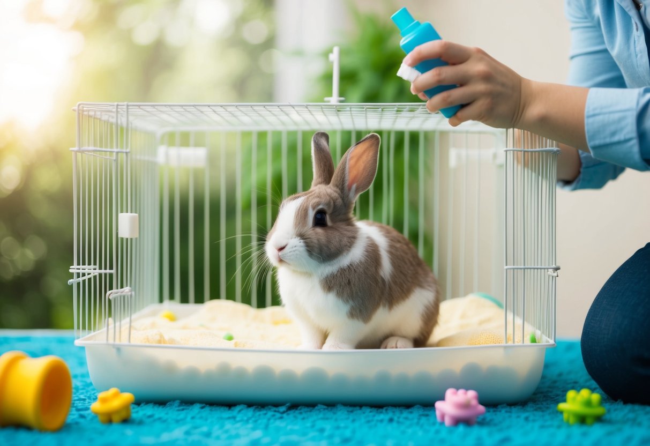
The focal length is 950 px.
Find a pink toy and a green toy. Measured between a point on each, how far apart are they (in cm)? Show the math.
Pink toy: at (458, 407), depth ≈ 112.3 cm
Green toy: at (582, 407), depth ≈ 112.9 cm
Difference across the image ≈ 14.6 cm
Depth difference = 112.9 - 112.3 = 0.6 cm
Straight-line distance = √(difference across the image² + depth difference²) = √(14.6² + 0.6²) = 14.6 cm
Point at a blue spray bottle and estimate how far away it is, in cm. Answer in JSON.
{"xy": [417, 39], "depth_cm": 110.5}
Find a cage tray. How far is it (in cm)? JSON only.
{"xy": [309, 372], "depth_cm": 119.3}
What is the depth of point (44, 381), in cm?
109.0
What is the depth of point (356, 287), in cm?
125.9
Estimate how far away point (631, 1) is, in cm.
126.0
